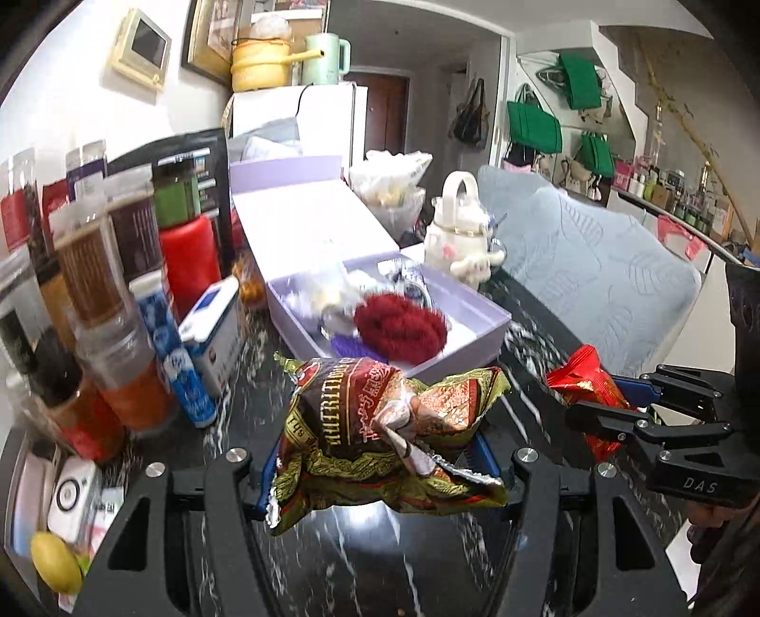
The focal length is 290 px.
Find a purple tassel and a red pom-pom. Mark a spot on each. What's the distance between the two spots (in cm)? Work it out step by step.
Purple tassel: at (344, 345), depth ≈ 32.9 cm
Red pom-pom: at (397, 328), depth ≈ 31.0 cm
Offset in the image plane ≈ 6.2 cm
Depth offset = 32.9 - 31.0 = 1.9 cm
Straight-line distance = √(offset in the image plane² + depth offset²) = √(6.2² + 1.9²) = 6.5 cm
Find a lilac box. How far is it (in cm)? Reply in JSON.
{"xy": [479, 322], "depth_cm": 37.4}
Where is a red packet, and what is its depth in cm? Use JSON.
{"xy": [582, 380], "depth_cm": 13.5}
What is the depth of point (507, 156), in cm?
167.6
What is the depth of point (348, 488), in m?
0.08
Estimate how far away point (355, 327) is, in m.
0.34
